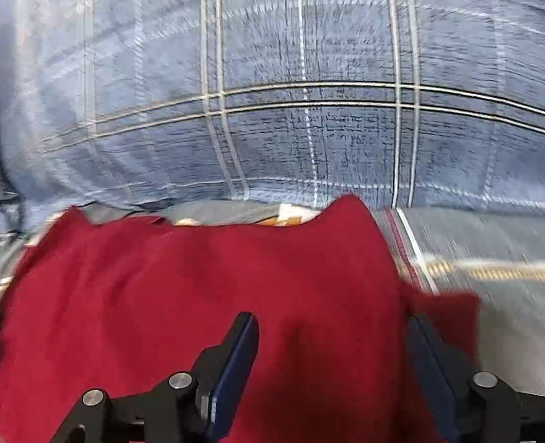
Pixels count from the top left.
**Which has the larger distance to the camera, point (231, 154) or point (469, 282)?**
point (231, 154)

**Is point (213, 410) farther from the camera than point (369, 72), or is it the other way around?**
point (369, 72)

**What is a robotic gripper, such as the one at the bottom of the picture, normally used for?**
It is normally used for grasping and holding objects.

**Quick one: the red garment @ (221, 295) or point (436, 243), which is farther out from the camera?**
point (436, 243)

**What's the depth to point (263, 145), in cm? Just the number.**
26.8

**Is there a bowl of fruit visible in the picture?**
No, there is no bowl of fruit visible in the picture.

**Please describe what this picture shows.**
A dark red piece of fabric lies in front of a blue denim-like surface with pale stitched or printed lines, with the black fingers of a gripper visible at the bottom.

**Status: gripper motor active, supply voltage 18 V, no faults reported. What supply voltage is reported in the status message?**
18 V.

